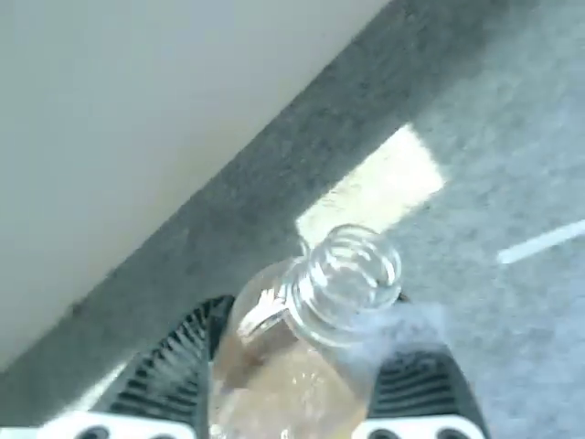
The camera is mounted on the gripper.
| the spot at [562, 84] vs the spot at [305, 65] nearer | The spot at [562, 84]. |
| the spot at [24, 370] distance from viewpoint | 0.43 m. |
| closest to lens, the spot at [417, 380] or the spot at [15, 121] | The spot at [417, 380]. |
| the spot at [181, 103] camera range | 0.31 m. |
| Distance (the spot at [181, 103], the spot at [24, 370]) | 0.33 m. |
